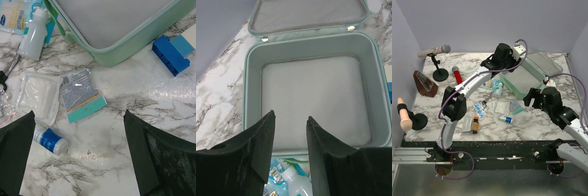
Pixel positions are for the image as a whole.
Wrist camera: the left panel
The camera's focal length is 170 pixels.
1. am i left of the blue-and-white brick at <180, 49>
yes
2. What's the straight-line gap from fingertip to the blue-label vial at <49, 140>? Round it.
about 18cm
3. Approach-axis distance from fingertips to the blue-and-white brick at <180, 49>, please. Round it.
about 13cm
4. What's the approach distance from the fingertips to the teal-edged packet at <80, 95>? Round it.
about 12cm
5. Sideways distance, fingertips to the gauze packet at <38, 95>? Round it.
left: 9cm
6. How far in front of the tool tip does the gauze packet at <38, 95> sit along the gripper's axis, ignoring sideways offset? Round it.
about 13cm
